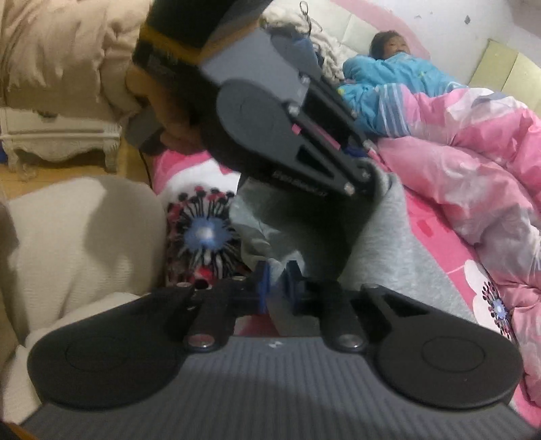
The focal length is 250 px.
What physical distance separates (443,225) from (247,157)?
1.683ft

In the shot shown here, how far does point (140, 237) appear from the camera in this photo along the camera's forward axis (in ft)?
0.667

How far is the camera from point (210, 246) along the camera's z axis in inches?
8.44

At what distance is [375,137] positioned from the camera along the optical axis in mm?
629

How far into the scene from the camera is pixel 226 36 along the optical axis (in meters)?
0.099

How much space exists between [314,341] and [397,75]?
0.826m

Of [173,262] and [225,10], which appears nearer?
[225,10]

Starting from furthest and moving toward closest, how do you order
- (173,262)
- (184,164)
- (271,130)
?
(184,164) → (173,262) → (271,130)

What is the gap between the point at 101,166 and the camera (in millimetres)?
860

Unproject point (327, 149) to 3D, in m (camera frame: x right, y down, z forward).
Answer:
(0.028, -0.033, 0.133)

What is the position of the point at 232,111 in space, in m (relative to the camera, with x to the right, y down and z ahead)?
(-0.018, -0.042, 0.102)

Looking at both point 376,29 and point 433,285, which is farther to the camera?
point 376,29

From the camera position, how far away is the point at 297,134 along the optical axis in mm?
120

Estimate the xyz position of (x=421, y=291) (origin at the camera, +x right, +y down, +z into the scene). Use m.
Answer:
(0.158, 0.087, 0.230)

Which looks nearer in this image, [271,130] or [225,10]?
[225,10]

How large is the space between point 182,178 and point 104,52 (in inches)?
6.48

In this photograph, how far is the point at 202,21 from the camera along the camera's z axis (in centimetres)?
7.7

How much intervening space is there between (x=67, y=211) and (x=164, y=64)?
0.160 metres

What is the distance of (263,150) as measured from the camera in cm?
10.5

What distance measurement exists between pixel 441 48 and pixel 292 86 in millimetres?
2091

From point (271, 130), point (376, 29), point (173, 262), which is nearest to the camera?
point (271, 130)

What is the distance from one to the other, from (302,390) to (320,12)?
1355 millimetres

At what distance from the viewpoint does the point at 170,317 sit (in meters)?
0.065
